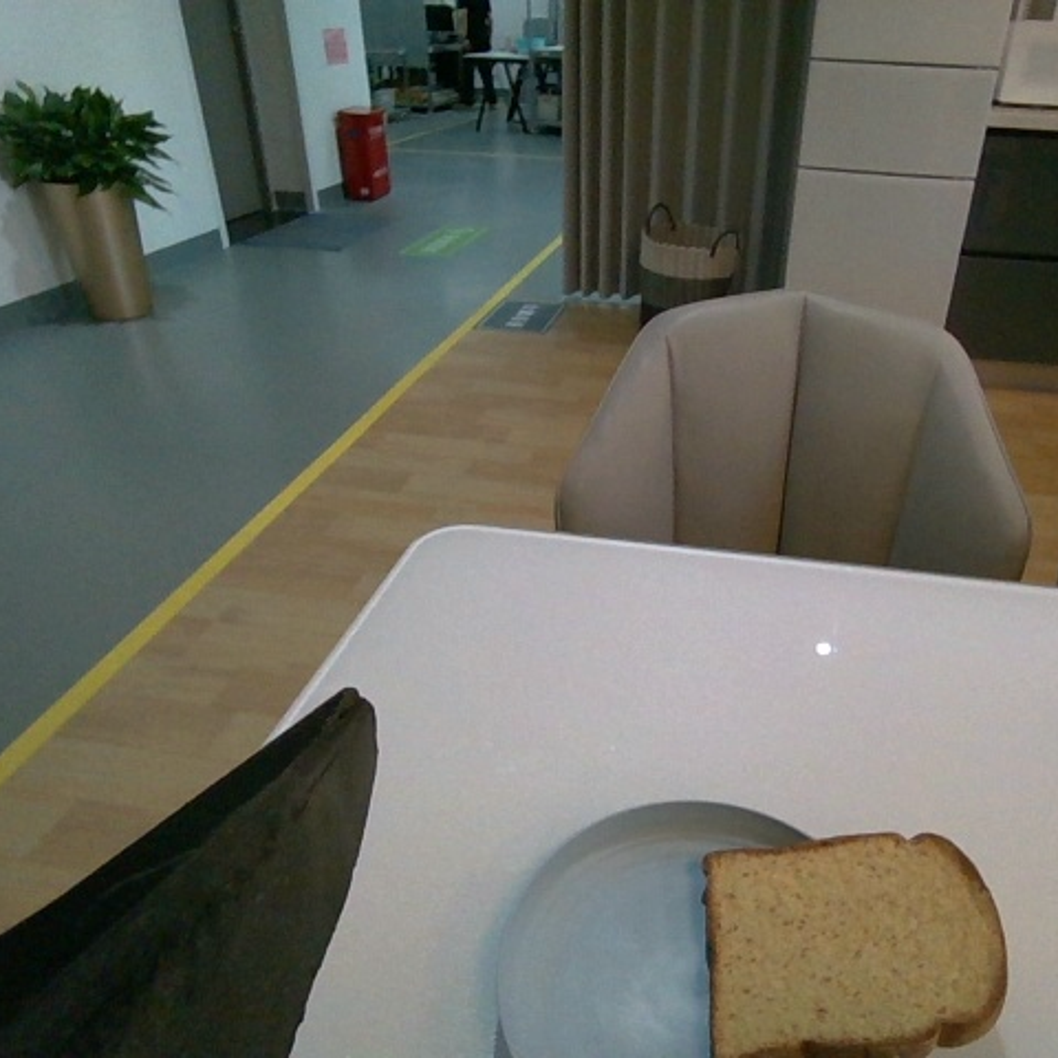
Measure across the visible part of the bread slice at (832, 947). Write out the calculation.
True span ≈ 13.9 cm
Opposite edges: (707, 953), (1003, 940)
Span in pixels = √((1003 - 707)² + (953 - 940)²) = 296 px
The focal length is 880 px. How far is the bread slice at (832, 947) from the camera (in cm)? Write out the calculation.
Depth = focal length × true span / span in pixels = 880 × 13.9 / 296 = 41.3 cm
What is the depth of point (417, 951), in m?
0.455
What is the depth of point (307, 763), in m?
0.084
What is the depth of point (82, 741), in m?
1.593
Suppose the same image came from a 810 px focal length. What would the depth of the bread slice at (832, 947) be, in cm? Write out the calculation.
Depth = focal length × true span / span in pixels = 810 × 13.9 / 296 = 38.0 cm
